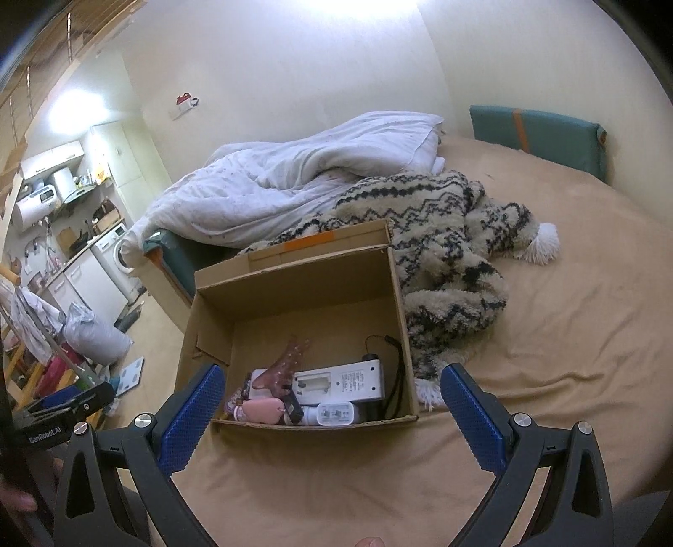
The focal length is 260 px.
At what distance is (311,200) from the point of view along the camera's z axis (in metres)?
0.707

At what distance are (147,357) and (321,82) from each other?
2158 mm

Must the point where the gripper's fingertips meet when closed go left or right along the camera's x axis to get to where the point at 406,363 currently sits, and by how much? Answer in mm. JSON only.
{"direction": "right", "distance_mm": 64}

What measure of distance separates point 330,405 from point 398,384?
0.291ft

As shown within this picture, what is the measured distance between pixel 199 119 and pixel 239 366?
1.786m

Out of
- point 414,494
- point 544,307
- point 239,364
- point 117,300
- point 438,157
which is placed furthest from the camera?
point 117,300

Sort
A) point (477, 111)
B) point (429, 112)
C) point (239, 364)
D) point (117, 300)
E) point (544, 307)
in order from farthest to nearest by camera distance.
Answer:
1. point (117, 300)
2. point (429, 112)
3. point (477, 111)
4. point (239, 364)
5. point (544, 307)

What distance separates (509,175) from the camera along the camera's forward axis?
27.25 inches

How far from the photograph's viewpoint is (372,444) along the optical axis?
0.827ft

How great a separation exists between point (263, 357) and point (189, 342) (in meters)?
0.118

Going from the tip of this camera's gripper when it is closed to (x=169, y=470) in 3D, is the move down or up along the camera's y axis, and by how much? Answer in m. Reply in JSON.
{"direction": "down", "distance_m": 0.019}

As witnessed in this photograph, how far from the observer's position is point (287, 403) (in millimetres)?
293

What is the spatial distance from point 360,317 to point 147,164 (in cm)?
396.1

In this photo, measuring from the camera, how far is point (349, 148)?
692mm

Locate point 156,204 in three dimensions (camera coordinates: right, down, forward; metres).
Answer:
(-0.717, -0.353, 0.816)

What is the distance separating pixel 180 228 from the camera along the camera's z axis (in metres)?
0.588

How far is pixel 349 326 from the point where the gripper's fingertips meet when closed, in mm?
235

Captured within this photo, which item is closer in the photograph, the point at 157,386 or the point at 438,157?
the point at 438,157

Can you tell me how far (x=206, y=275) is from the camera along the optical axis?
0.386 metres

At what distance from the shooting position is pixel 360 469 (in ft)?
0.766

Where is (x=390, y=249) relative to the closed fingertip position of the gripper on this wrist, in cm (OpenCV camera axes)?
(6.0, -8.4, 15.2)

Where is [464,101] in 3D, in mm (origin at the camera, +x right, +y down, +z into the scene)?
(872, -1281, 1225)

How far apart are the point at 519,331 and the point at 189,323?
0.460 metres

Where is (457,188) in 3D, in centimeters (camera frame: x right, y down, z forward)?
(24.8, -21.0, 45.1)

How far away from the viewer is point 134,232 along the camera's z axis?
71.2cm

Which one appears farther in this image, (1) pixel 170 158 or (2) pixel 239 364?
(1) pixel 170 158

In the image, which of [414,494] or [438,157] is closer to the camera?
[414,494]
